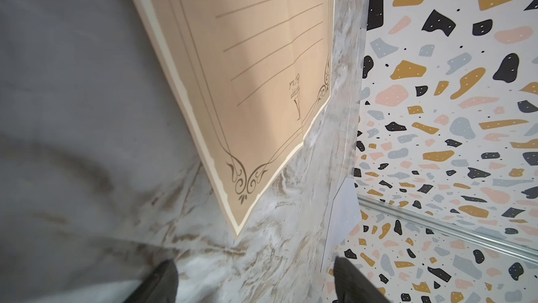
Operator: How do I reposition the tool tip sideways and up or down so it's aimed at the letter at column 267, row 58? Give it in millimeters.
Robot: Right: 9mm, then up: 81mm.
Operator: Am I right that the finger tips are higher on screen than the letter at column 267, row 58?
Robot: No.
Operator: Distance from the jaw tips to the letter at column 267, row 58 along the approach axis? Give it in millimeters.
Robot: About 74mm.
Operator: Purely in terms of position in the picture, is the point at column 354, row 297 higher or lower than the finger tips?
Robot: Lower.
